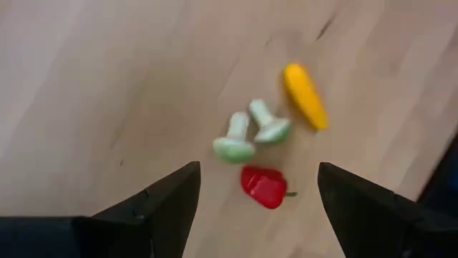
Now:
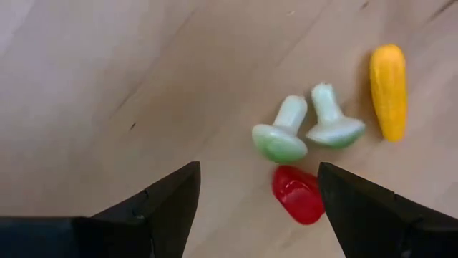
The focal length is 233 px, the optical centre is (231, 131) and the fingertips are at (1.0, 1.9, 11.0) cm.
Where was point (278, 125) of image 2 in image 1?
[231, 135]
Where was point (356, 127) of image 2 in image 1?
[285, 123]
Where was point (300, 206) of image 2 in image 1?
[264, 194]
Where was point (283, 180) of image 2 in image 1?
[248, 178]
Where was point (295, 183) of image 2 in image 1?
[256, 177]
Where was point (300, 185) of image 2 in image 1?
[260, 177]
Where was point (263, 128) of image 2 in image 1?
[220, 140]
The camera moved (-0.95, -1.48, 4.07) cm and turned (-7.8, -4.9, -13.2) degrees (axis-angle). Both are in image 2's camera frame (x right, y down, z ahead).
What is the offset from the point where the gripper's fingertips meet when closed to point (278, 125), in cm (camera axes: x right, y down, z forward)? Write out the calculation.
Match in image 1: (231, 135)
Lens distortion: small
Without the rotation = (231, 135) rotated by (7.8, 4.9, 13.2) degrees = (254, 106)
Disparity in x = 254 - 278 = -24 px
Pixels from centre = 254 - 231 = 23 px
Depth = (focal length * move right - pixels from centre * move ahead) / disparity = (233 * (-0.95) - 23 * 4.07) / (-24) = (-221.35 - 93.61) / (-24) = -314.96 / (-24) = 13.1 cm
Right of the camera = (x - centre x) * depth / focal length = (278 - 231) * 13.1 / 233 = 2.6 cm
Down from the camera = (y - centre y) * depth / focal length = (125 - 131) * 13.1 / 233 = -0.3 cm
Offset = (right, down, depth) - fingertips = (2.6, -0.3, 13.1) - (1.0, 1.9, 11.0) = (1.6, -2.2, 2.1) cm
Is that point where the fingertips would close? no
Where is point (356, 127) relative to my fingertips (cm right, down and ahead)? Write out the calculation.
Match in image 1: (285, 123)
Lens distortion: small
Without the rotation = (285, 123) rotated by (7.8, 4.9, 13.2) degrees = (311, 106)
Disparity in x = 311 - 356 = -45 px
Pixels from centre = 311 - 231 = 80 px
Depth = (focal length * move right - pixels from centre * move ahead) / disparity = (233 * (-0.95) - 80 * 4.07) / (-45) = (-221.35 - 325.6) / (-45) = -546.95 / (-45) = 12.2 cm
Right of the camera = (x - centre x) * depth / focal length = (356 - 231) * 12.2 / 233 = 6.5 cm
Down from the camera = (y - centre y) * depth / focal length = (127 - 131) * 12.2 / 233 = -0.2 cm
Offset = (right, down, depth) - fingertips = (6.5, -0.2, 12.2) - (1.0, 1.9, 11.0) = (5.5, -2.1, 1.2) cm
Is that point where the fingertips would close? no
